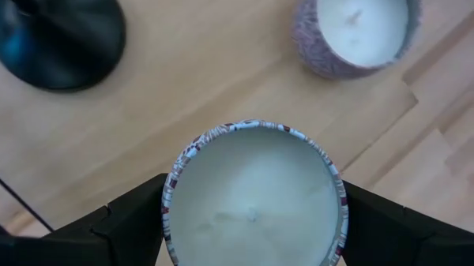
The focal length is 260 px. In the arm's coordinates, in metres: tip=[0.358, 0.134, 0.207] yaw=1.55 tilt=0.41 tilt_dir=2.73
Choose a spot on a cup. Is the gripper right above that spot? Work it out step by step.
Cup: pixel (255, 200)
Where the gripper would land: (247, 185)
Error right in the image ~ -0.002 m
Error up in the image ~ -0.002 m
Image right, in the arm's axes = (cos(yaw), sin(yaw)) = (cos(1.55), sin(1.55)) = (0.021, 1.000)
Image up, in the arm's axes = (-sin(yaw), cos(yaw)) = (-1.000, 0.021)
Move = error right * image right + error up * image up = -0.002 * (0.021, 1.000) + (-0.002) * (-1.000, 0.021) = (0.002, -0.002) m
Target = tip + move = (0.358, 0.134) + (0.002, -0.002) = (0.360, 0.132) m
Distance to move = sqrt(0.002**2 + (-0.002)**2) = 0.003 m
Lined up (within 0.02 m)? 0.003 < 0.02, so yes
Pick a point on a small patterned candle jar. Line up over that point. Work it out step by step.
Small patterned candle jar: pixel (353, 30)
Where the gripper would land: (247, 185)
Error right in the image ~ 0.063 m
Error up in the image ~ 0.079 m
Image right, in the arm's axes = (cos(yaw), sin(yaw)) = (cos(1.55), sin(1.55)) = (0.021, 1.000)
Image up, in the arm's axes = (-sin(yaw), cos(yaw)) = (-1.000, 0.021)
Move = error right * image right + error up * image up = 0.063 * (0.021, 1.000) + 0.079 * (-1.000, 0.021) = (-0.078, 0.065) m
Target = tip + move = (0.358, 0.134) + (-0.078, 0.065) = (0.280, 0.199) m
Distance to move = sqrt((-0.078)**2 + 0.065**2) = 0.102 m
Lined up before the move (within 0.02 m)? 0.102 >= 0.02, so no
